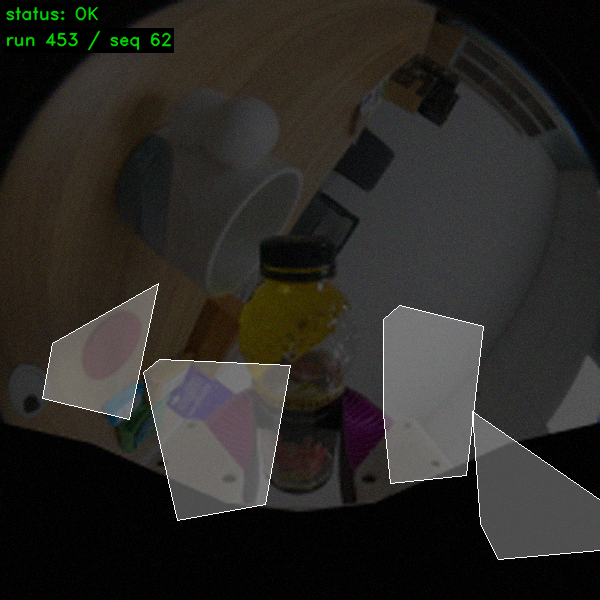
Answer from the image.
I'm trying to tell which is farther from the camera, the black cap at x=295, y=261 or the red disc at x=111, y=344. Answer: the red disc
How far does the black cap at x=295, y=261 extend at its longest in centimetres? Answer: 3.2cm
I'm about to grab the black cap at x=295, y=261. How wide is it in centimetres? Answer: 1.8cm
